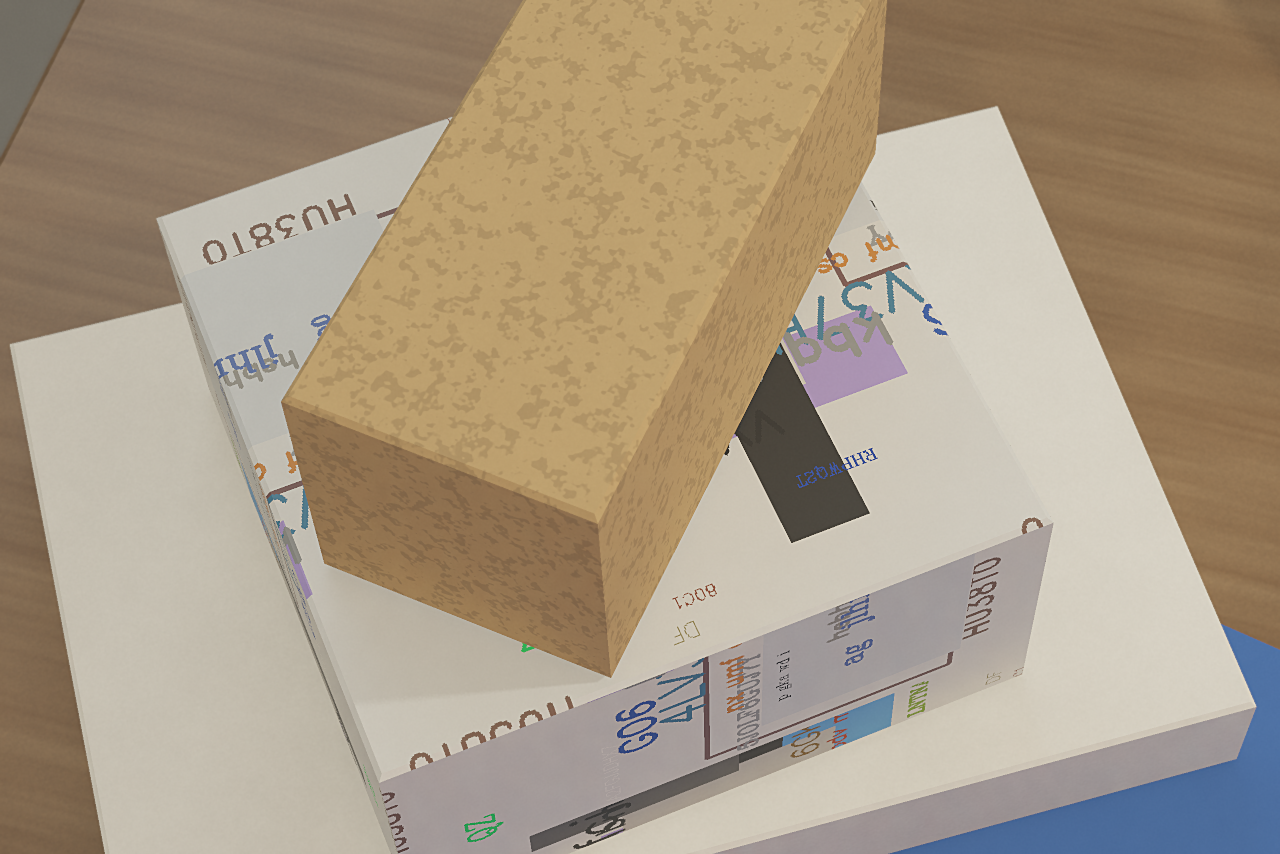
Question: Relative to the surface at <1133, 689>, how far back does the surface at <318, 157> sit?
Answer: 9.0 centimetres

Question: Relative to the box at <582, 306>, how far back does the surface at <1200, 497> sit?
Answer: 12.3 centimetres

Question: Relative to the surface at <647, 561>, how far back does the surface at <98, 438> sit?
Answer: 8.9 centimetres

